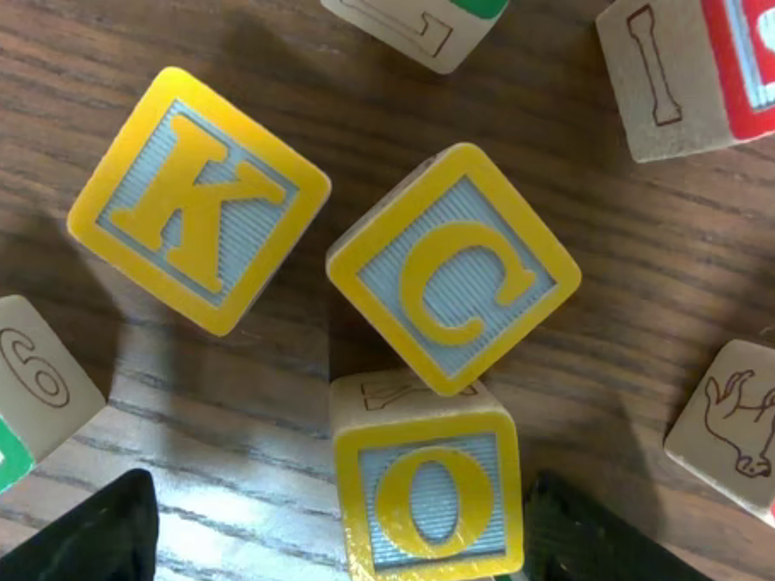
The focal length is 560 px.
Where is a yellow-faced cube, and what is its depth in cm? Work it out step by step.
Position in the image: (200, 201)
Endpoints: (113, 143), (280, 262)
Apparent size = sqrt((280 - 113)**2 + (262 - 143)**2) = 205 px
Actual size ~ 3.0 cm
Depth = focal length * actual size / apparent size = 560 * 3.0 / 205 = 8.2 cm
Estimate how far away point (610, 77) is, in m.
0.109
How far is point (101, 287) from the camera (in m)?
0.114
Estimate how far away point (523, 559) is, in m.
0.096
